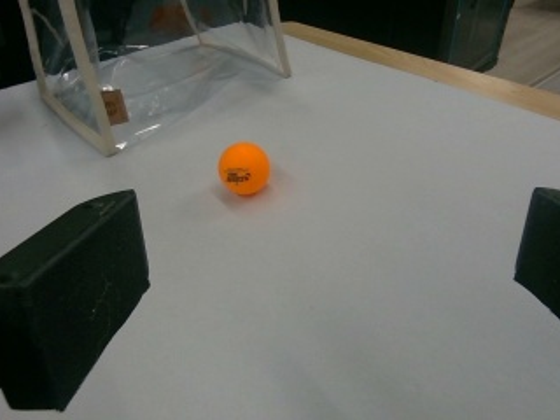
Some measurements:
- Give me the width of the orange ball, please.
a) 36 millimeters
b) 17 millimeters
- a) 36 millimeters
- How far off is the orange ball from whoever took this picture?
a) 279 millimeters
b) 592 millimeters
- a) 279 millimeters
